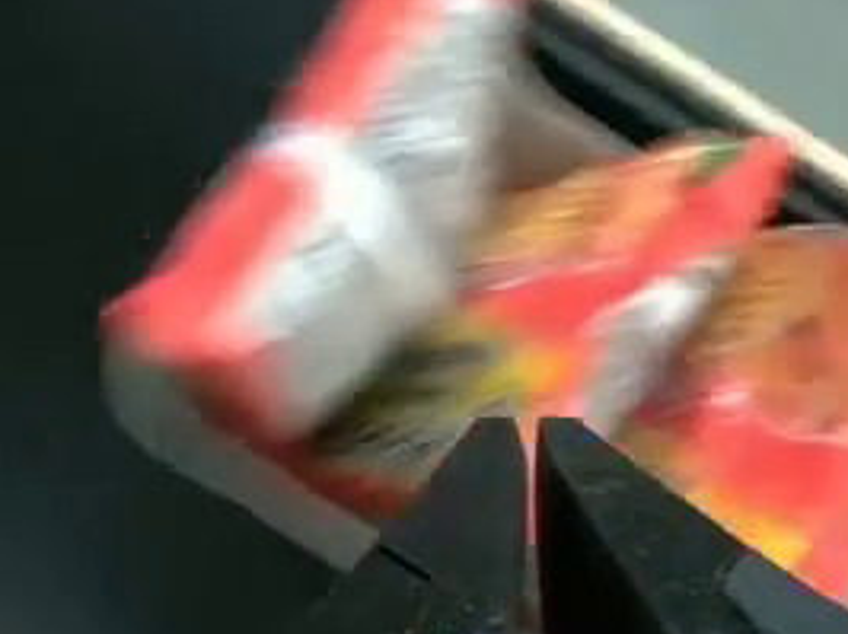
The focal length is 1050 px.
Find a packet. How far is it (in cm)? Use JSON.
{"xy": [304, 275], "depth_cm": 20.6}
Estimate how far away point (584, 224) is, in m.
0.233
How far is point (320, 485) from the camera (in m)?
0.231
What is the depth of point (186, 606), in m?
0.297
